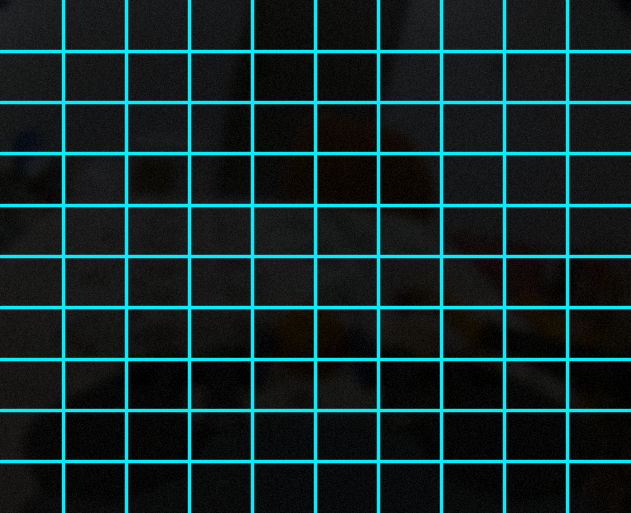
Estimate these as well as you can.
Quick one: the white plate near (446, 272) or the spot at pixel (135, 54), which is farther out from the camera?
the spot at pixel (135, 54)

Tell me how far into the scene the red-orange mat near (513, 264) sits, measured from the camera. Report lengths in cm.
53.6 cm

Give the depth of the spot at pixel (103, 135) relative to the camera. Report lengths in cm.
119.0 cm

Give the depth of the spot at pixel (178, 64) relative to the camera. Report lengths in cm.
113.2 cm

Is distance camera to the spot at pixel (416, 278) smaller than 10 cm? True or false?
false

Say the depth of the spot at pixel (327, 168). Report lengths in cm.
70.2 cm

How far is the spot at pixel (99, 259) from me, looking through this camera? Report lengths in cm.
25.8 cm

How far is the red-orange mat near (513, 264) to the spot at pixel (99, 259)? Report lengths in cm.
72.8 cm

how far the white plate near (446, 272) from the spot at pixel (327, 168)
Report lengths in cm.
46.1 cm

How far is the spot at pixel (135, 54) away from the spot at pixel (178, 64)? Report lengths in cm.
26.2 cm

